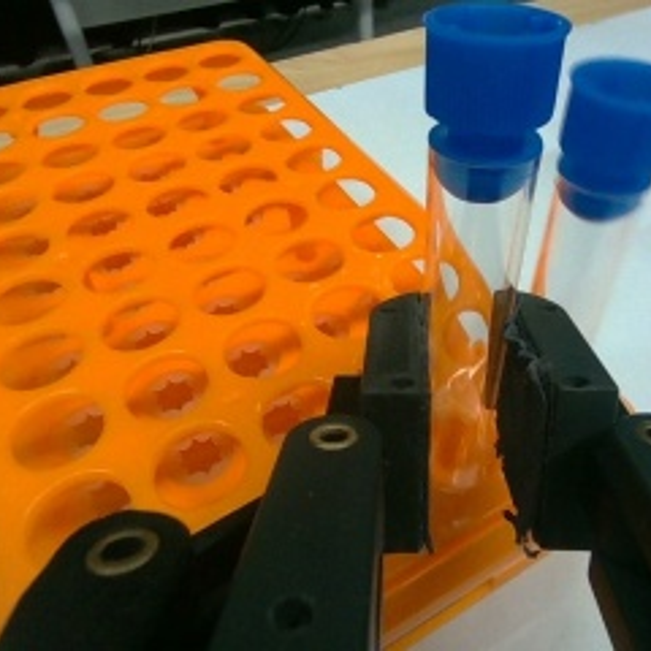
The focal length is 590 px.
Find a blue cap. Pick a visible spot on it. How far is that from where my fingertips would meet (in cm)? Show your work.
Where the fingertips would meet: at (457, 365), depth ≈ 11.4 cm
Blue cap: at (627, 101), depth ≈ 7.7 cm
Ahead = object depth - fingertip depth = 7.7 - 11.4 = -3.7 cm
Right of the fingertips ≈ 1.9 cm
Down from the fingertips ≈ -3.7 cm
Straight-line distance = sqrt(ahead^2 + right^2 + down^2) = sqrt((-3.7)^2 + 1.9^2 + (-3.7)^2) = 5.6 cm
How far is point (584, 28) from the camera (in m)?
0.403
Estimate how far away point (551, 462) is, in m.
0.075
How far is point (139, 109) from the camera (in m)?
0.218
